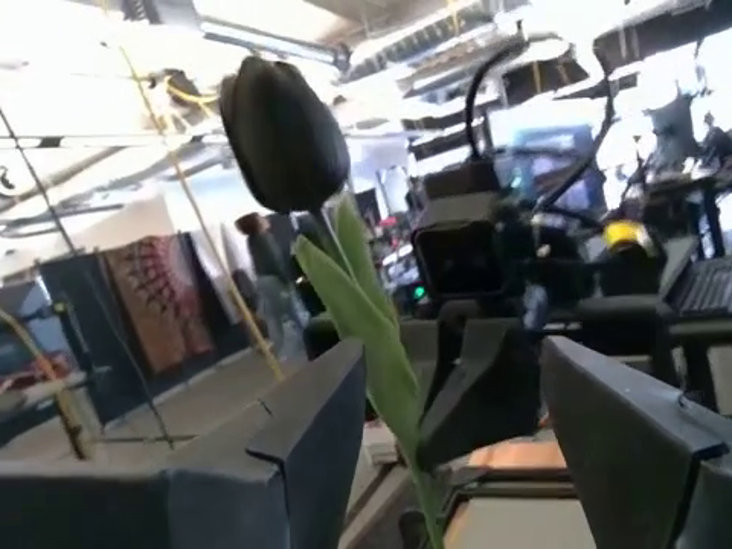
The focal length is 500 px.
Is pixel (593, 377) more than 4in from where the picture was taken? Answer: No
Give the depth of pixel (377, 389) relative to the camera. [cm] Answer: Approximately 16.4cm
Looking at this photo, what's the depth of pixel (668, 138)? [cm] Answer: Approximately 326.8cm
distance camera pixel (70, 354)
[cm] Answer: Approximately 254.4cm
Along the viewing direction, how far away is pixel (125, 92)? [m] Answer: Approximately 4.202m
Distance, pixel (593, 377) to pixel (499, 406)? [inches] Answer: Approximately 5.5in
